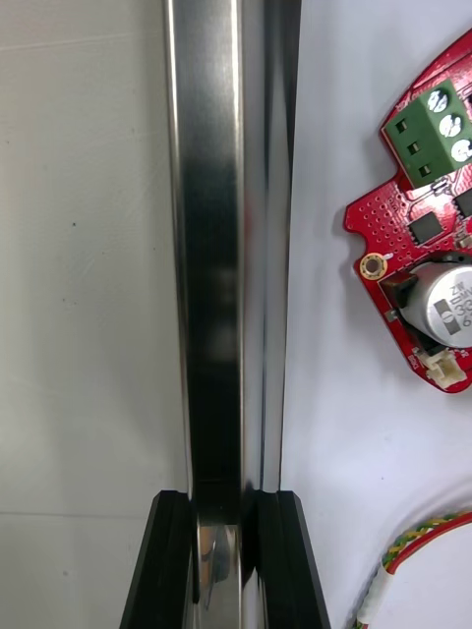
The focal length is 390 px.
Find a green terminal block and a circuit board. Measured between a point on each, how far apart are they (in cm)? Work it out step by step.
Green terminal block: pixel (437, 132), depth ≈ 6.8 cm
Circuit board: pixel (385, 219), depth ≈ 8.5 cm
Offset in the image plane ≈ 1.2 cm
Depth offset = 8.5 - 6.8 = 1.7 cm
Straight-line distance = sqrt(offset in the image plane^2 + depth offset^2) = sqrt(1.2^2 + 1.7^2) = 2.1 cm
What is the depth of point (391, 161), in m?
0.085
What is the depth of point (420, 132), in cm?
7.2
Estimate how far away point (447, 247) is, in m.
0.084
